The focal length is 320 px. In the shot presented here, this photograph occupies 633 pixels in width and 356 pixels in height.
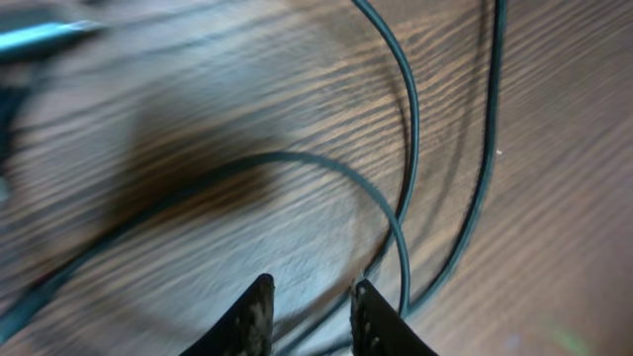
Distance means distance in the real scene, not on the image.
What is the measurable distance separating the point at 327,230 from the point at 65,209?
93 millimetres

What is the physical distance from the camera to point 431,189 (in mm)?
151

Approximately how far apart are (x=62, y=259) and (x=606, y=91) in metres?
0.27

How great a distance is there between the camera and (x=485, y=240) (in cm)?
16.8

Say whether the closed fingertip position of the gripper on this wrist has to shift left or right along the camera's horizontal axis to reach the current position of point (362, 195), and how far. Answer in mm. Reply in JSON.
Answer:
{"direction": "right", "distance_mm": 20}

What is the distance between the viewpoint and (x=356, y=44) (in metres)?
0.13

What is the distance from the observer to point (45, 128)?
0.10 m

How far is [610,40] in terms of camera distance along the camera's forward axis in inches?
6.83

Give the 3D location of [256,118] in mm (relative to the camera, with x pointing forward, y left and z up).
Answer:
(118, 23, 22)

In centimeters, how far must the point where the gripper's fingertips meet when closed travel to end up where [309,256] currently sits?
4.0

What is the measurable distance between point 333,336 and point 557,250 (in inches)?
5.72

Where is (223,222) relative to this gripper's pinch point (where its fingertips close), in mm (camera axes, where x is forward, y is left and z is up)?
(25, 35, 17)

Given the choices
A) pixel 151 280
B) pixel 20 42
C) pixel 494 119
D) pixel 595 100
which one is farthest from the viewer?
pixel 595 100

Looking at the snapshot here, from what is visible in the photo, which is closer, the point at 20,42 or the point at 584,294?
the point at 20,42

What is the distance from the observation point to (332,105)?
127 millimetres

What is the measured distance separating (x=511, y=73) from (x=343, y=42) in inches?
3.53

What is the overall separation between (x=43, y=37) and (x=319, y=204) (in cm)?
10.4

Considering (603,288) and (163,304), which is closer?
(163,304)

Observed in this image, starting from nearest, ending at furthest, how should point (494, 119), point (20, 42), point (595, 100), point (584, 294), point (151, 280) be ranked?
1. point (20, 42)
2. point (151, 280)
3. point (494, 119)
4. point (595, 100)
5. point (584, 294)

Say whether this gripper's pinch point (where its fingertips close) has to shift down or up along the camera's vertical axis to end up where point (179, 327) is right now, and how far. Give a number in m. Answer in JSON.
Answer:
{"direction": "down", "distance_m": 0.024}

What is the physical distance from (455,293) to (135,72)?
174 millimetres

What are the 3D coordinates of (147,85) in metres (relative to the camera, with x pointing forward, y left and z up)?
(0.105, 0.056, 0.030)

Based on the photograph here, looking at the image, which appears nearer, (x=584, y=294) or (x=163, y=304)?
(x=163, y=304)

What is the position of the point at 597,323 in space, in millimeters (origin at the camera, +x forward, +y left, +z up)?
(218, -191, -99)

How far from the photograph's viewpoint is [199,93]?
110 millimetres

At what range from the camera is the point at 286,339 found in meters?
0.14

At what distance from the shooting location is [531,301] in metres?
0.19
